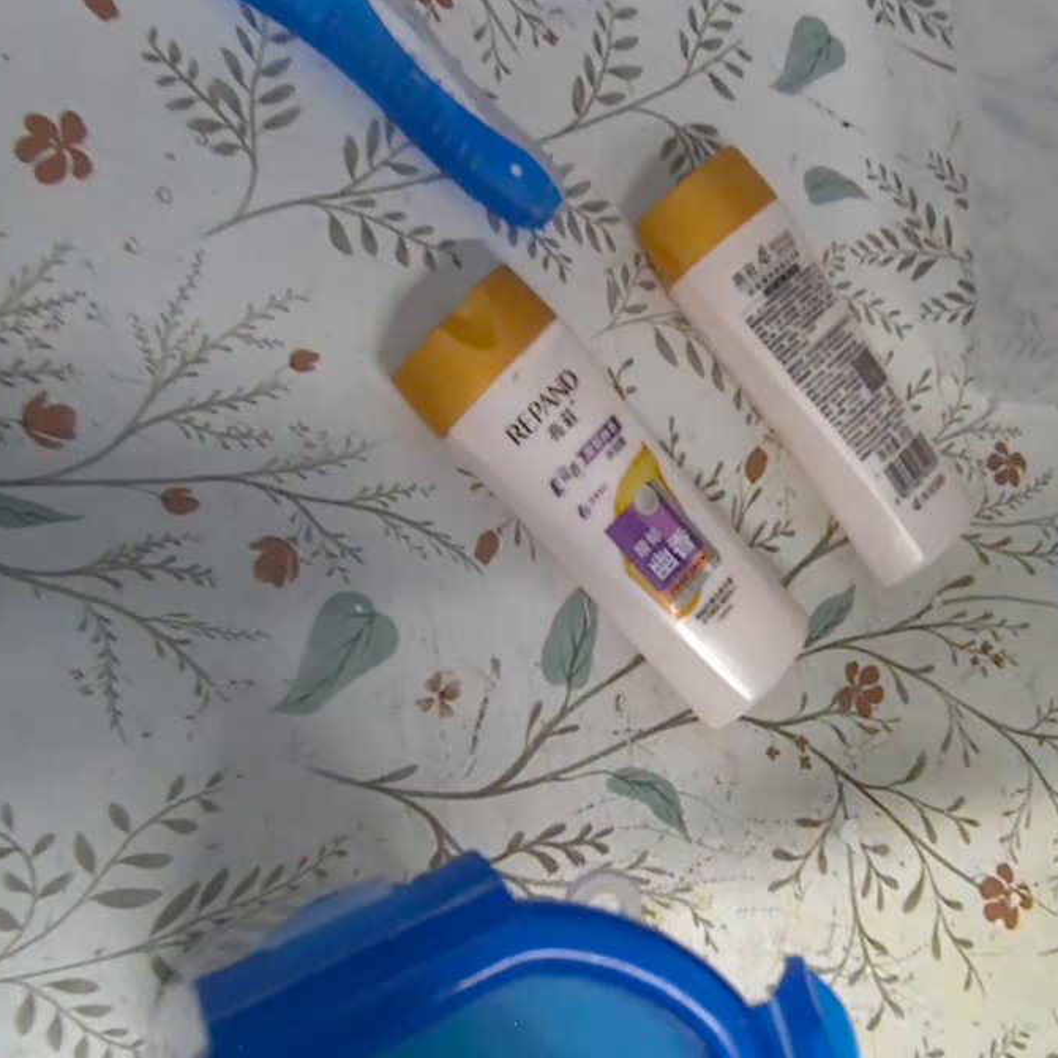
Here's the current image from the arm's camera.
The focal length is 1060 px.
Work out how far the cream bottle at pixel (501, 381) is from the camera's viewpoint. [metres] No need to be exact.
0.25 m.
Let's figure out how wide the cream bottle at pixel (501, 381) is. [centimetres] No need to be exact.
I'd say 4 cm.
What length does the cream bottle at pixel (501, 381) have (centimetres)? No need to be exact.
I'd guess 12 cm.
